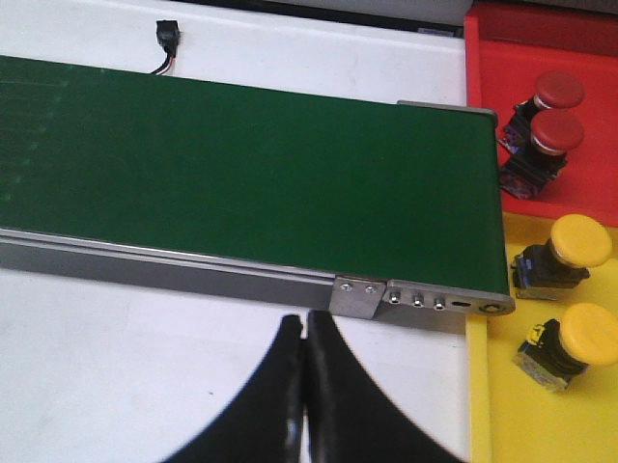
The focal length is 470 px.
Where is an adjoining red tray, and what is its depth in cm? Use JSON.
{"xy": [516, 42], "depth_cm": 51.4}
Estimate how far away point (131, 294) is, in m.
0.366
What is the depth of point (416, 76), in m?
0.489
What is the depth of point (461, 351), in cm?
35.1
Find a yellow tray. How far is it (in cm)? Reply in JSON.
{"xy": [522, 422], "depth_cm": 32.5}
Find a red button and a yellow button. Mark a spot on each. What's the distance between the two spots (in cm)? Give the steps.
Red button: pixel (558, 89), depth ≈ 37.5 cm
Yellow button: pixel (589, 327), depth ≈ 28.2 cm
Difference across the image ≈ 16.8 cm
Depth difference = 37.5 - 28.2 = 9.3 cm
Total distance = √(difference across the image² + depth difference²) = √(16.8² + 9.3²) = 19.2 cm
